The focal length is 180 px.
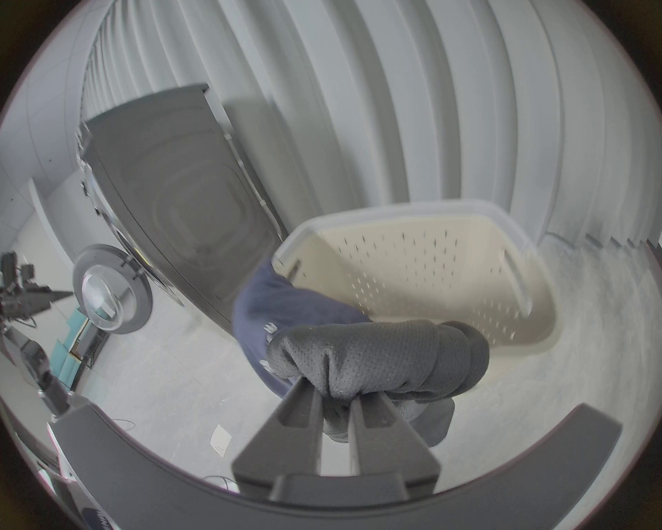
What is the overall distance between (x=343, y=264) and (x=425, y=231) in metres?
0.201

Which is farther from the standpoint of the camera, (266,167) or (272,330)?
(266,167)

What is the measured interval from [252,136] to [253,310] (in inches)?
25.94

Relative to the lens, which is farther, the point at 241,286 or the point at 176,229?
the point at 241,286

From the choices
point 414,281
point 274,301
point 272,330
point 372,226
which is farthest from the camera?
point 414,281

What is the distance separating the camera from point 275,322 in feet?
0.684

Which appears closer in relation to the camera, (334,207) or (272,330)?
(272,330)

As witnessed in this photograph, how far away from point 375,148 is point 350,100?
0.163m

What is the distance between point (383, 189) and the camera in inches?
21.93

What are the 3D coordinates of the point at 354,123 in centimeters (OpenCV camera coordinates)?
(6.9, -42.6, 45.2)

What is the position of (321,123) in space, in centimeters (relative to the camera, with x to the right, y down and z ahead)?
(-3.6, -47.3, 50.7)

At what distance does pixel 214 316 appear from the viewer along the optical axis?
43.8 cm

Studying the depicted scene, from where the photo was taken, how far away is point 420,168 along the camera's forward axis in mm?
486

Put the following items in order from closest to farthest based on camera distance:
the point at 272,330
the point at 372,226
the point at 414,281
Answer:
the point at 272,330 → the point at 372,226 → the point at 414,281

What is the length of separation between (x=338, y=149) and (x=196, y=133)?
1.516 ft

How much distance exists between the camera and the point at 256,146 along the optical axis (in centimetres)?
57.2

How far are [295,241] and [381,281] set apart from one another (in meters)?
0.227

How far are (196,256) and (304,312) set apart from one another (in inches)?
13.69

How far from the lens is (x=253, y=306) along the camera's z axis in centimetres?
22.2

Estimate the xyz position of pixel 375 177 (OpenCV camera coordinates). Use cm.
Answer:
(14.3, -28.1, 54.0)

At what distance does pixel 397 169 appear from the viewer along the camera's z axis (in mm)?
527

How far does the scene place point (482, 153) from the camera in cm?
37.0

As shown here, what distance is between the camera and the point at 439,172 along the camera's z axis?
442mm
